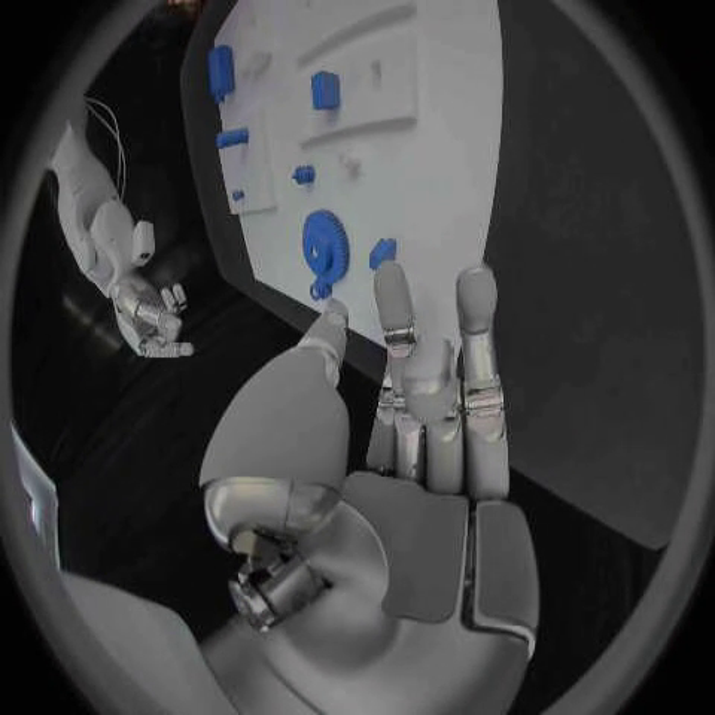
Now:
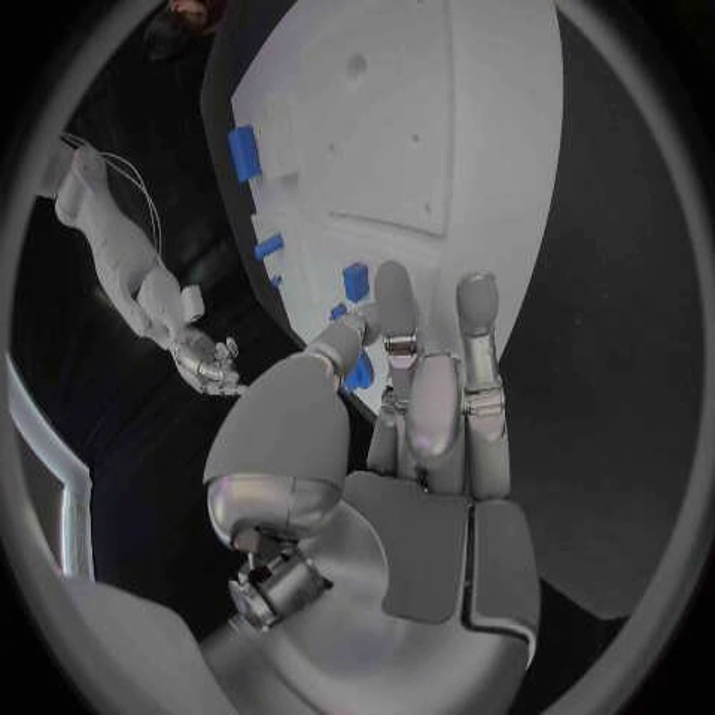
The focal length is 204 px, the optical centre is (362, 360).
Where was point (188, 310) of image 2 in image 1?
[137, 247]
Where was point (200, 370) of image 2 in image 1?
[138, 312]
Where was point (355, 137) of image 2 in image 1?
out of view
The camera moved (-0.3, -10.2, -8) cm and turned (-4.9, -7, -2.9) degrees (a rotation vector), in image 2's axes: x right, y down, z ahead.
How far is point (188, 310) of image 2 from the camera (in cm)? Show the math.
In image 1: (137, 247)
Lens distortion: too large to triangulate
Estimated depth ≈ 28.0 cm
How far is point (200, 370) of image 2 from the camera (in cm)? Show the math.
In image 1: (138, 312)
Lens distortion: too large to triangulate
Estimated depth ≈ 28.9 cm
